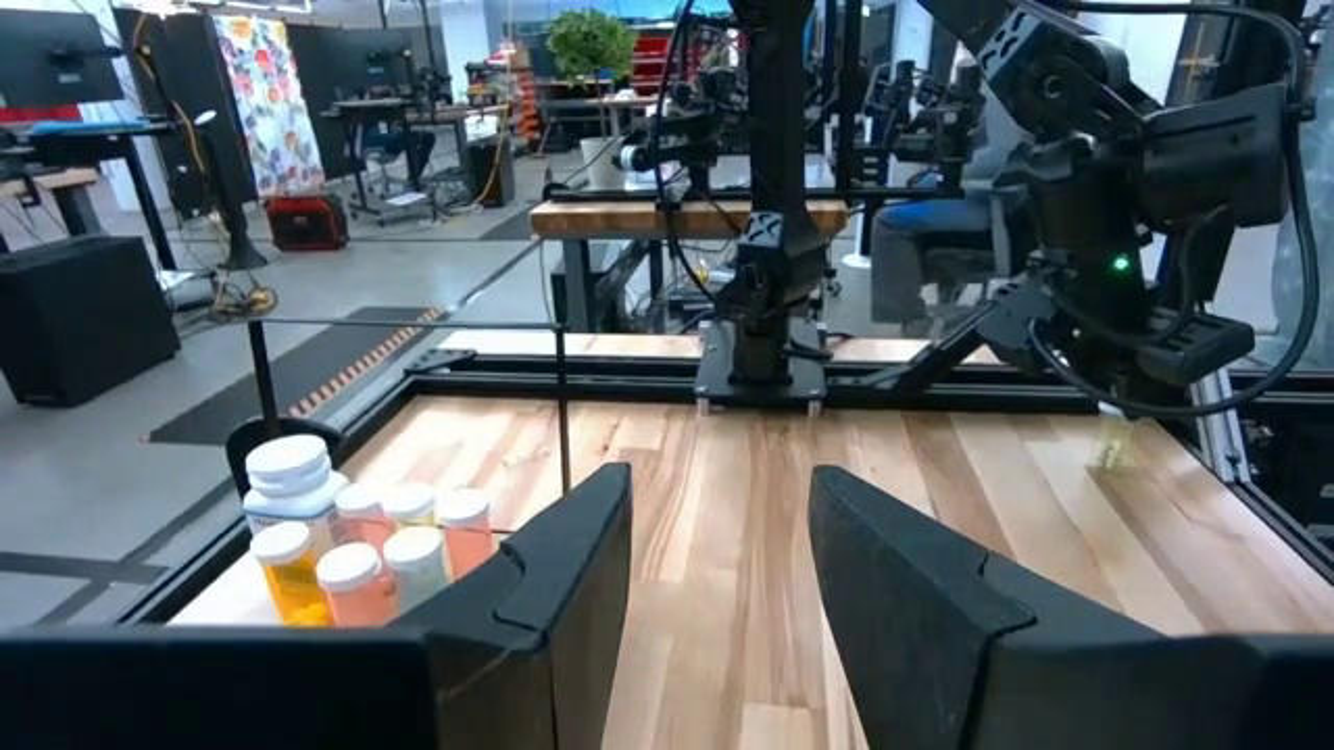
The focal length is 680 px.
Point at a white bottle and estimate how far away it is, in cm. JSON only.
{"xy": [299, 482], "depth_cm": 36.2}
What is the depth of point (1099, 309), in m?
0.455
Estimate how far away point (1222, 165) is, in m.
0.385
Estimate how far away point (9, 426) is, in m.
2.534
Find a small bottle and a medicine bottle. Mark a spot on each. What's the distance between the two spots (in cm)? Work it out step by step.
Small bottle: at (359, 592), depth ≈ 30.8 cm
Medicine bottle: at (413, 548), depth ≈ 32.6 cm
Offset in the image plane ≈ 2.4 cm
Depth offset = 32.6 - 30.8 = 1.8 cm
Total distance = √(offset in the image plane² + depth offset²) = √(2.4² + 1.8²) = 3.0 cm
